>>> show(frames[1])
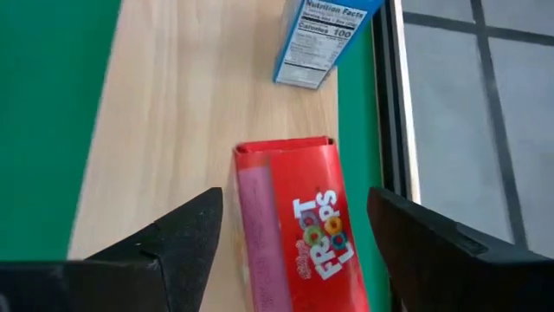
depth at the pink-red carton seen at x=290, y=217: 10.3cm.
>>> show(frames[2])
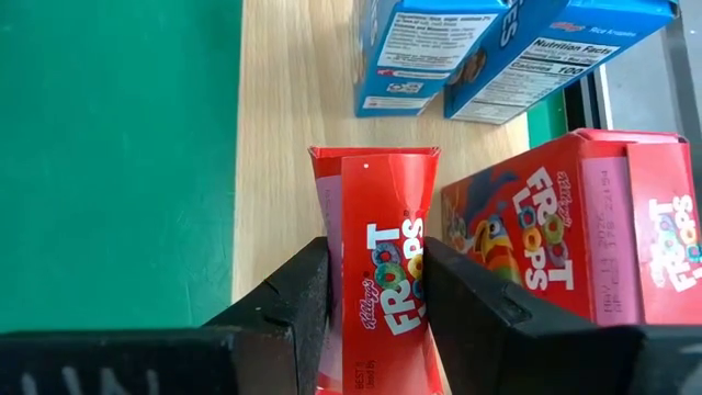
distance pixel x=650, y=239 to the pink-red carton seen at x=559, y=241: 2.5cm.
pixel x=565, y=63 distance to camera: 15.8cm.
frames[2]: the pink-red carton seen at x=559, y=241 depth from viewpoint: 12.3cm.
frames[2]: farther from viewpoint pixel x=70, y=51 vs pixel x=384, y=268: Pixel x=70, y=51.
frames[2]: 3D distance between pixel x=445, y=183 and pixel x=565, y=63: 9.9cm.
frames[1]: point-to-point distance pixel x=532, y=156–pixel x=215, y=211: 182.2cm.
